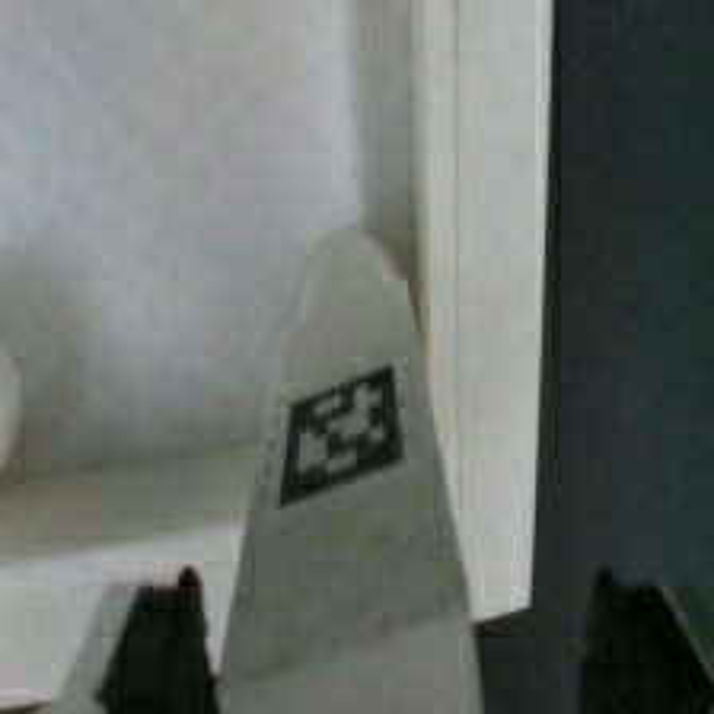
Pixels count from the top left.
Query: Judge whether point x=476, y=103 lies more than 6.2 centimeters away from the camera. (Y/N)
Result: Y
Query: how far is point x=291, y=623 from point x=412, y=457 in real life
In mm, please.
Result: 24 millimeters
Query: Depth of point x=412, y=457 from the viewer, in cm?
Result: 7.9 centimeters
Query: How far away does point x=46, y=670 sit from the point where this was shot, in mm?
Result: 143 millimeters
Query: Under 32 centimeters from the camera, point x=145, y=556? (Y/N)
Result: Y
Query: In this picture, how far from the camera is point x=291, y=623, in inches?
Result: 2.6 inches
